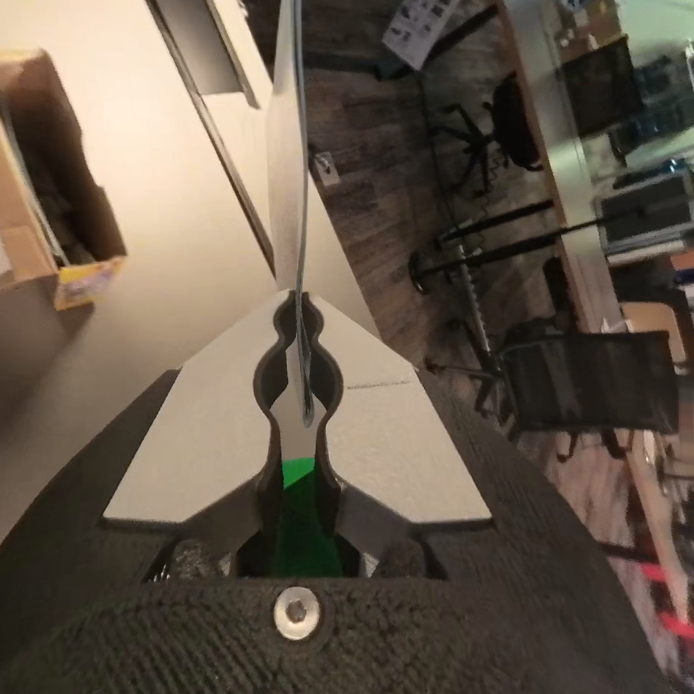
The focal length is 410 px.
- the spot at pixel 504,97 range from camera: 252.2cm
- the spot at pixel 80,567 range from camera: 5.6cm
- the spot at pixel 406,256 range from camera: 231.9cm
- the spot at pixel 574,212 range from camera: 218.1cm
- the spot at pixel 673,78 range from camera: 490.3cm
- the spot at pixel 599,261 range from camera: 254.4cm
